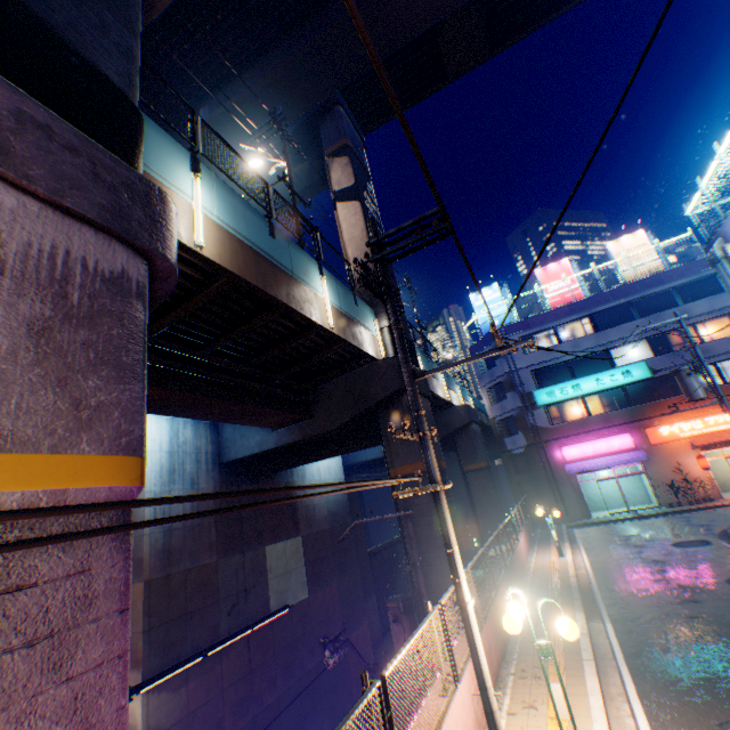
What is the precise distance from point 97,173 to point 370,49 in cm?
484

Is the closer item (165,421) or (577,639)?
(577,639)

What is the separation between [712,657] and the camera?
7570 millimetres

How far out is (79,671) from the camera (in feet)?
10.4

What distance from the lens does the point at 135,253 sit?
501 cm

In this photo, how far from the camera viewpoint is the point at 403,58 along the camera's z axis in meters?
20.0

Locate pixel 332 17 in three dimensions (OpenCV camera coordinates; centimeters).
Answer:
(-148, -1582, 1662)

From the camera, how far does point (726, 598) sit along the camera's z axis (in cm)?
1006

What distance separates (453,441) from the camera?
27.5 meters

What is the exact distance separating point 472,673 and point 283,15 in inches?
991

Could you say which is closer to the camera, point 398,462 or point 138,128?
point 138,128

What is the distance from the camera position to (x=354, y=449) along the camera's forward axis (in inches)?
665

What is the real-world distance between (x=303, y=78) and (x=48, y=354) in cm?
2049

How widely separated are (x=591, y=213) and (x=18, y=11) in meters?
93.4

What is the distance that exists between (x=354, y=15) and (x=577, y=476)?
34.4 meters

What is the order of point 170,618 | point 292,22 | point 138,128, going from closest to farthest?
point 138,128, point 170,618, point 292,22

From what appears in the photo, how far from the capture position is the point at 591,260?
74938mm

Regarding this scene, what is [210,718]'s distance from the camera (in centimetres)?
1319

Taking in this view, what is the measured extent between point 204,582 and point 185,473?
434 cm

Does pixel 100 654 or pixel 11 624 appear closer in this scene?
pixel 11 624

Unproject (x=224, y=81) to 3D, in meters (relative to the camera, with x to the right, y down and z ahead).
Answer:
(-7.43, -14.95, 19.25)

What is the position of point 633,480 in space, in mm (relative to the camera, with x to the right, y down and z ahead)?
(20468, 8822, 27812)

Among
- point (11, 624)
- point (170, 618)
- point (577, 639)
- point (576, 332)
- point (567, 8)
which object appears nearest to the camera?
point (11, 624)
